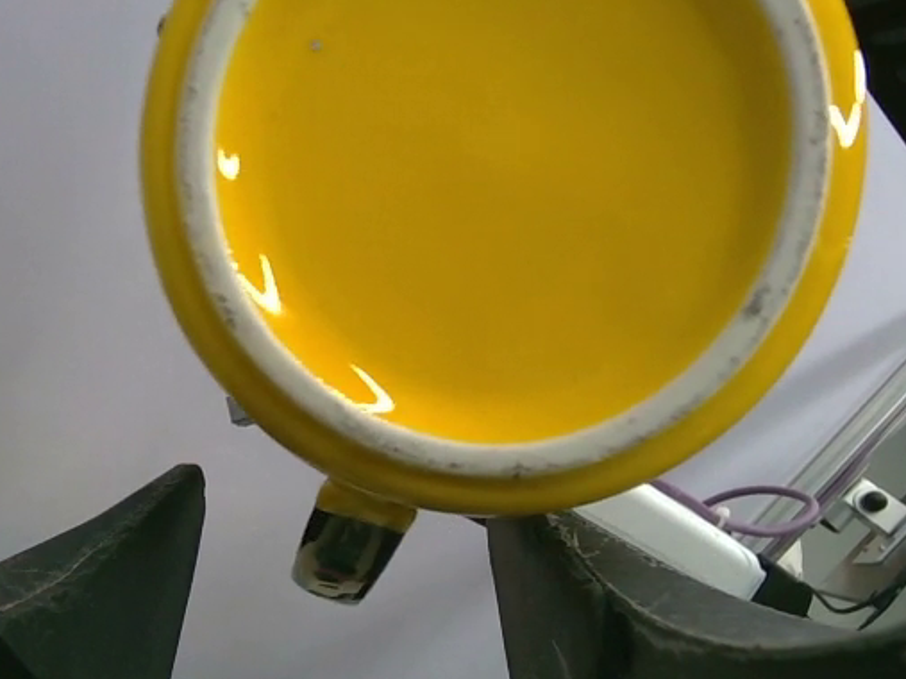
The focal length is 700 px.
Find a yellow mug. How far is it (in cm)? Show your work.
Location: (503, 193)
Opposite edges: (158, 263), (840, 263)
Size in pixels = 840 - 158 = 682 px
True size ≈ 7.5 cm
Depth = focal length · true size / size in pixels = 700 · 7.5 / 682 = 7.7 cm
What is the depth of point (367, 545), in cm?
10.7
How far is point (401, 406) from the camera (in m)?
0.080
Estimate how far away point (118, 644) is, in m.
0.097
